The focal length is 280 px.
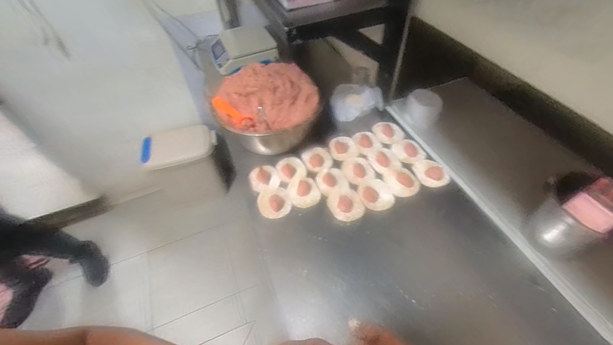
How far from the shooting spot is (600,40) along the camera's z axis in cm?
38.5

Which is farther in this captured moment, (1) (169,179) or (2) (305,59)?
(1) (169,179)

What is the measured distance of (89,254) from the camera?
142.7 cm

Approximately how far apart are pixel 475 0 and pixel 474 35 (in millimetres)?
58

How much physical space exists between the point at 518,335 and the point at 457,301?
0.10 m

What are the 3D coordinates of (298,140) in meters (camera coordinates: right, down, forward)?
(-0.020, -0.083, 0.721)

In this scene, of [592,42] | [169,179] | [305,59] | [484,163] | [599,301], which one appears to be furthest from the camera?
[169,179]

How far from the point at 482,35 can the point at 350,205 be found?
0.42m

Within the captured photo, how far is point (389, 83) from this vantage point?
0.81m

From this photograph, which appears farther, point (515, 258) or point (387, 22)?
point (387, 22)

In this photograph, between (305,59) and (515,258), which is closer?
(515,258)

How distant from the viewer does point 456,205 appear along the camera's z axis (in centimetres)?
61.8

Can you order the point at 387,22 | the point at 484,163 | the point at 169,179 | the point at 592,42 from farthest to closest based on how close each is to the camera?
the point at 169,179
the point at 484,163
the point at 387,22
the point at 592,42

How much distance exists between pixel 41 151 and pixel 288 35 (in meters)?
1.67

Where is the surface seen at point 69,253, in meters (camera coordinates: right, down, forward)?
(-1.121, 0.386, 1.333)

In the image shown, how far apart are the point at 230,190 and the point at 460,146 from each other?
49.91 inches

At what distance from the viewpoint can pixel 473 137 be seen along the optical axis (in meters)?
0.75

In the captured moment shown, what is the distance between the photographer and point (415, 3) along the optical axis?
0.63m

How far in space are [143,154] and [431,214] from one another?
129.5 cm

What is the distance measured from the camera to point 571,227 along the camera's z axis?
508 millimetres

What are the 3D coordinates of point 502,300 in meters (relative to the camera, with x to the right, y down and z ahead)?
(0.351, 0.229, 0.504)

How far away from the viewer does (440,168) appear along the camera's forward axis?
2.274ft

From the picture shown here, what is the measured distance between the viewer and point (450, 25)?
0.58 meters
